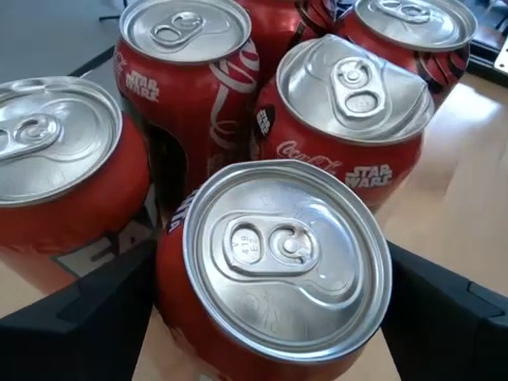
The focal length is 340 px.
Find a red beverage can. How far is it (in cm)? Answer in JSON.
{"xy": [275, 269], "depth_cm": 7.9}
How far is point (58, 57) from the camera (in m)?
1.875
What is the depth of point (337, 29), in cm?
16.2
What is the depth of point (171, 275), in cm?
8.5
